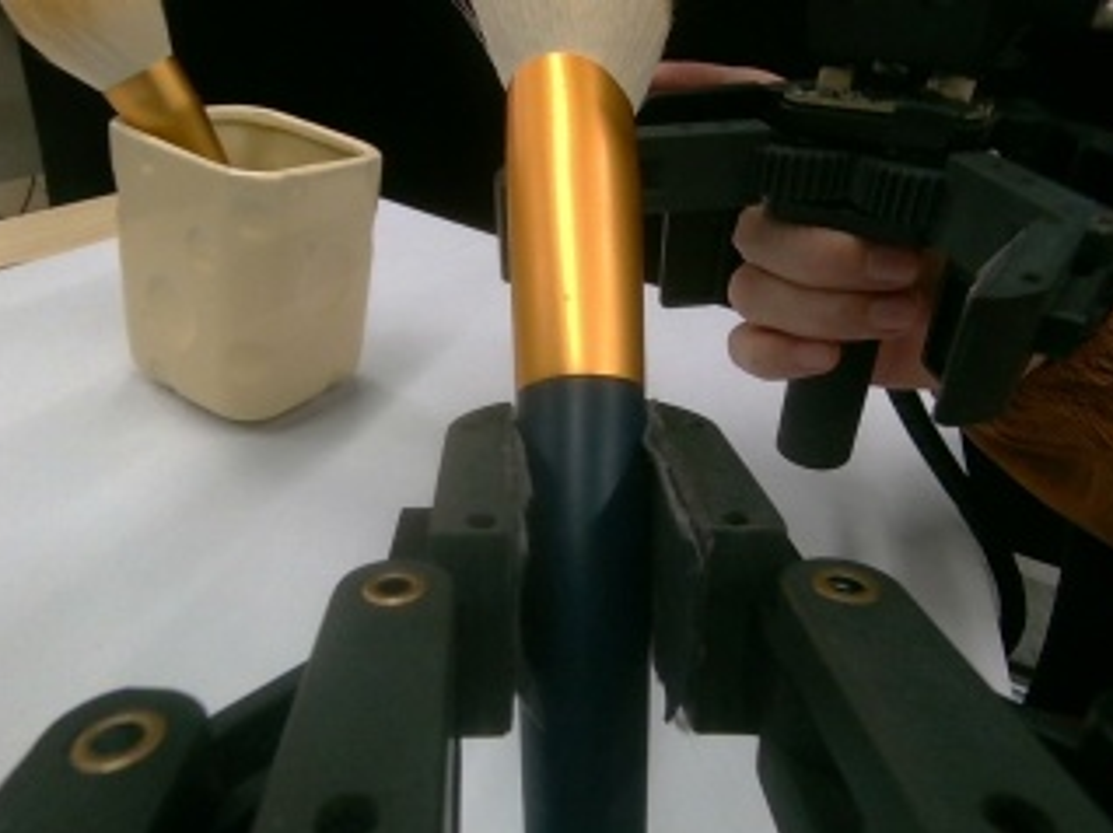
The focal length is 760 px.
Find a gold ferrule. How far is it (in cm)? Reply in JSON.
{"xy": [572, 211], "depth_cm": 8.5}
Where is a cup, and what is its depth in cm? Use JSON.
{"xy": [250, 232], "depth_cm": 26.9}
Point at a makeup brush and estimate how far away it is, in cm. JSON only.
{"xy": [99, 36], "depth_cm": 25.1}
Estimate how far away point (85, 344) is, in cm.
34.6
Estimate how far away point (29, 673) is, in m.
0.206
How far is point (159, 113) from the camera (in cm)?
27.4
